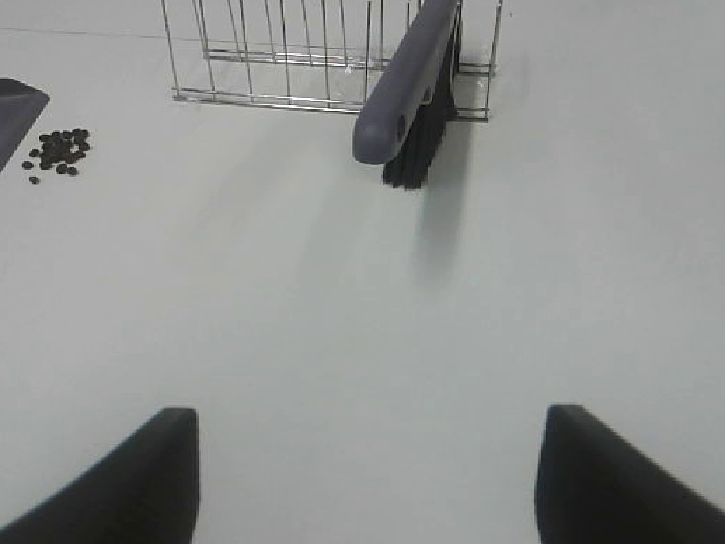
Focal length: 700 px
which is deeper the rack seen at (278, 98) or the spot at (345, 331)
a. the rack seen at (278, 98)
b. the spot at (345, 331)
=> a. the rack seen at (278, 98)
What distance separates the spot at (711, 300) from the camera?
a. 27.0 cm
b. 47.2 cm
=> b. 47.2 cm
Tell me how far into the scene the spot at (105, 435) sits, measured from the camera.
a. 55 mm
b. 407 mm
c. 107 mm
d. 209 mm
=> b. 407 mm
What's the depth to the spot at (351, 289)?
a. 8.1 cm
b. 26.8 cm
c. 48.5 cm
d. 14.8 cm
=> c. 48.5 cm
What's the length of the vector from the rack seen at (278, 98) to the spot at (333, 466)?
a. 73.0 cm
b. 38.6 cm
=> b. 38.6 cm
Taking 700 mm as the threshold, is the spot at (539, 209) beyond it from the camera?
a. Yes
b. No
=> b. No
